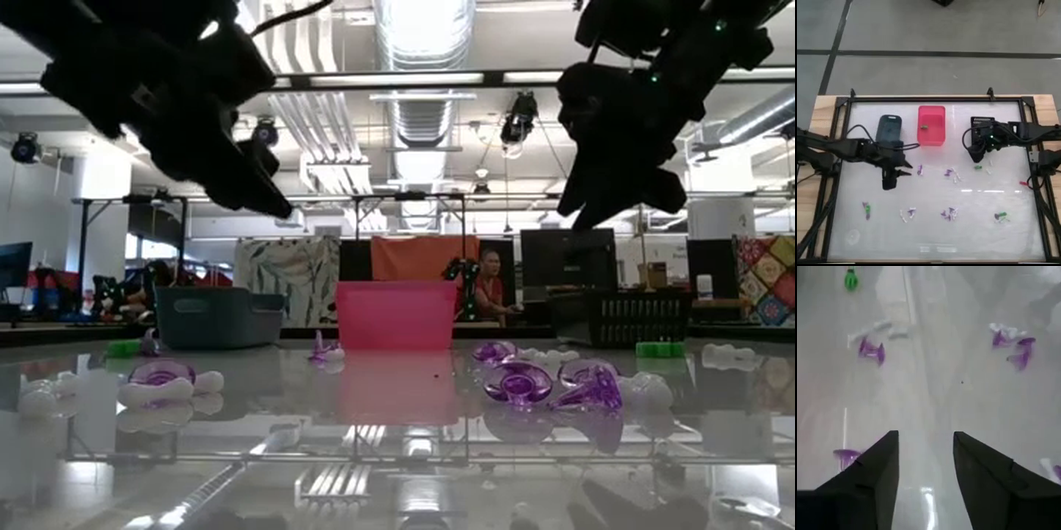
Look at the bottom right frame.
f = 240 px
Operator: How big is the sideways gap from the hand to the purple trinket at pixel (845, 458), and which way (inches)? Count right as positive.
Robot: -2.5
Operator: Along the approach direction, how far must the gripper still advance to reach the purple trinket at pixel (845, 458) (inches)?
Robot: 3.3
